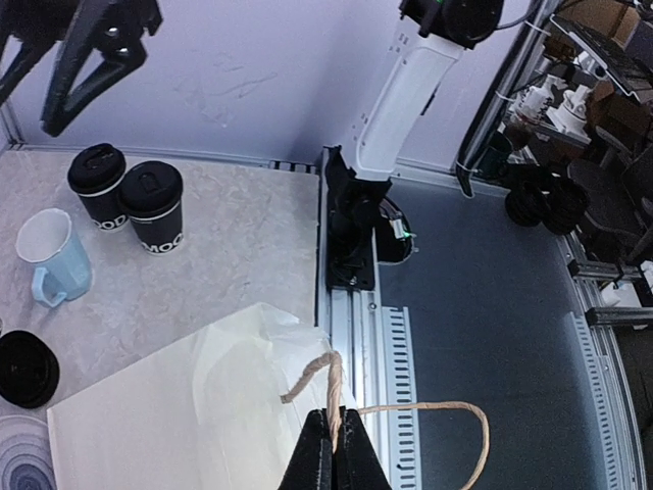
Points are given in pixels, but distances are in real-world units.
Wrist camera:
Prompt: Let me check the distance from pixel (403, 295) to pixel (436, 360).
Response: 10.7 cm

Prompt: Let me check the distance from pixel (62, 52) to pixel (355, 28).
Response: 48.7 cm

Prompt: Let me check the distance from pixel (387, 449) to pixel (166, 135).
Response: 67.4 cm

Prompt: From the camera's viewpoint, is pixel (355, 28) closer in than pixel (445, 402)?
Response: No

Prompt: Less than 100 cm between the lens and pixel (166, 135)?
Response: Yes

